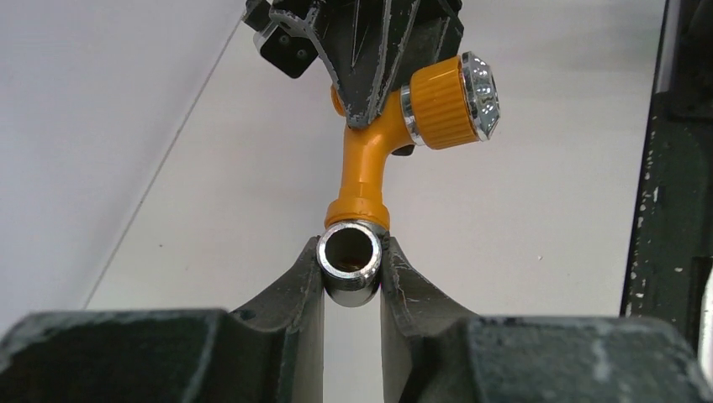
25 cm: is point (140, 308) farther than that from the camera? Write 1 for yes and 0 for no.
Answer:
1
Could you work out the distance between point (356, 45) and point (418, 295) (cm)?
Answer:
about 13.6 cm
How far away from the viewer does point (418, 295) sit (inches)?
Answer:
about 3.4 in
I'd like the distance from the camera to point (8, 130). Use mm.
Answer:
about 490 mm
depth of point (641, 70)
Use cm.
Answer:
about 39.0 cm
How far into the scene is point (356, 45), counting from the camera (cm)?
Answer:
about 17.8 cm
